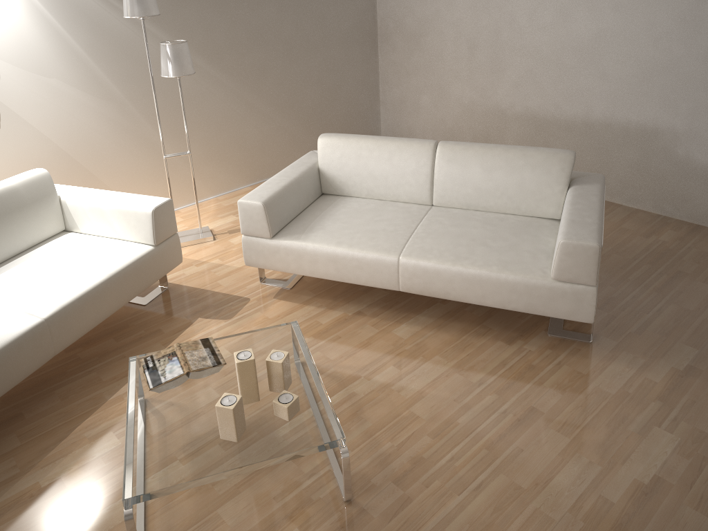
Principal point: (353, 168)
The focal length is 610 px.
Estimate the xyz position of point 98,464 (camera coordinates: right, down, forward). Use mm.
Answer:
(-953, 1105, 2258)

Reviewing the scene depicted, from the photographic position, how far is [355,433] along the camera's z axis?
2.35 metres

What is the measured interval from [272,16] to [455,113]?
171cm

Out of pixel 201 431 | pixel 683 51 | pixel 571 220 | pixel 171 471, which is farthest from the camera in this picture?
pixel 683 51

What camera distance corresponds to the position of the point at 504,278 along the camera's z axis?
271 centimetres

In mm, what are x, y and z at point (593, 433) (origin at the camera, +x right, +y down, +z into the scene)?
(907, 1001, 2292)

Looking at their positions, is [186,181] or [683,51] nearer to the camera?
[683,51]

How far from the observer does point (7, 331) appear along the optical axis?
7.98 feet

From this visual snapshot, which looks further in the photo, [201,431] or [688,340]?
[688,340]

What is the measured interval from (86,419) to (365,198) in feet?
5.88

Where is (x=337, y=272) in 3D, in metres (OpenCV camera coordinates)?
(-0.08, 0.52, 3.04)

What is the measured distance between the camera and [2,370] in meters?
2.35

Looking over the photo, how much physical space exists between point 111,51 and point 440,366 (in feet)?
9.44

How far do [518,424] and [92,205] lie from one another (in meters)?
2.35

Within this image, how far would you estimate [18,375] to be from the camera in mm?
2417

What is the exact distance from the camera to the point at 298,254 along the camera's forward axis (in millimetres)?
3102

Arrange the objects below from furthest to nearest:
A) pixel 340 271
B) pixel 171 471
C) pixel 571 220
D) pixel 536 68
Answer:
1. pixel 536 68
2. pixel 340 271
3. pixel 571 220
4. pixel 171 471

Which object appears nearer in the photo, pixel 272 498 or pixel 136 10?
pixel 272 498

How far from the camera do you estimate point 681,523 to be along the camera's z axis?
1921 mm

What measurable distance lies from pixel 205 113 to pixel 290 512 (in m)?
3.10

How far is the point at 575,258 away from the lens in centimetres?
255

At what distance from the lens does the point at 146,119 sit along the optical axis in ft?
13.9

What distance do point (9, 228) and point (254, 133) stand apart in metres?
2.16
